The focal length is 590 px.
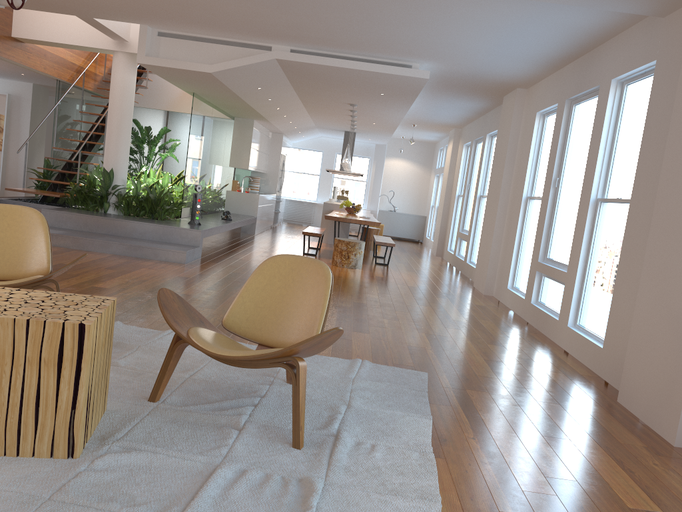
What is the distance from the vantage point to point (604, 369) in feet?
14.3

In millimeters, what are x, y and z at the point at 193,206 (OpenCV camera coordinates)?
(-2062, -694, 8257)

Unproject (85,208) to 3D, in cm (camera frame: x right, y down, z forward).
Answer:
(-377, -70, 872)

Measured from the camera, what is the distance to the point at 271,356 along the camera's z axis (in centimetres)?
248

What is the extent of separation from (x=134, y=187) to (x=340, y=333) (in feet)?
21.7

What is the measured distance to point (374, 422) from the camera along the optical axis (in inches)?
116

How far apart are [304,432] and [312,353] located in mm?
364

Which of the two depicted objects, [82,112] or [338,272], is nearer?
[338,272]

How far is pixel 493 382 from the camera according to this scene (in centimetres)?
391

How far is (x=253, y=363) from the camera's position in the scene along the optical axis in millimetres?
2628

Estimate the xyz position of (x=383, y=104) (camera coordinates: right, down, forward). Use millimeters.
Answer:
(660, -2365, 9218)

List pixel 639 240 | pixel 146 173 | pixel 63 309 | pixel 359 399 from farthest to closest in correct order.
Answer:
pixel 146 173 → pixel 639 240 → pixel 359 399 → pixel 63 309

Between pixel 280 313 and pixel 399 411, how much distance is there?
0.81 m

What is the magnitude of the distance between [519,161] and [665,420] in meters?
4.69

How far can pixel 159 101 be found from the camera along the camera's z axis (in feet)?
40.3

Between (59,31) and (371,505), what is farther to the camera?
(59,31)

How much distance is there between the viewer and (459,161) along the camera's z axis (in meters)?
12.0

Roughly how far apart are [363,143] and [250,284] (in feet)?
46.1

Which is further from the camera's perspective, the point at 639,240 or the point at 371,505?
the point at 639,240

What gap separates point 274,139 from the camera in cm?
1422

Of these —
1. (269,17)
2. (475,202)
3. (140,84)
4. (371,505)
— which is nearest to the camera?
(371,505)

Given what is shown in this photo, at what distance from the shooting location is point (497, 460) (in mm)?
2690

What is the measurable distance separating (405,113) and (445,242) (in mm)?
3452
